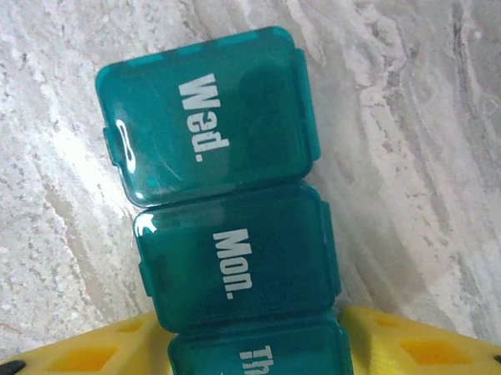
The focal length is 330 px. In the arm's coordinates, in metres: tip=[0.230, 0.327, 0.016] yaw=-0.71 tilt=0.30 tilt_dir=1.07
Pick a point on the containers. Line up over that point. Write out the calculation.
Containers: pixel (228, 250)
Going straight down, the gripper lands at: (258, 324)
Gap right in the image ≈ -0.004 m
Gap up in the image ≈ 0.027 m
Image right, in the arm's axes = (cos(yaw), sin(yaw)) = (cos(-0.71), sin(-0.71)) = (0.758, -0.652)
Image up, in the arm's axes = (-sin(yaw), cos(yaw)) = (0.652, 0.758)
Move = gap right × image right + gap up × image up = -0.004 × (0.758, -0.652) + 0.027 × (0.652, 0.758) = (0.015, 0.023) m
Goal = tip + move = (0.230, 0.327) + (0.015, 0.023) = (0.245, 0.350) m
Length of the move = √(0.015² + 0.023²) = 0.027 m
Lined up before the move (within 0.02 m)? 0.027 ≥ 0.02, so no
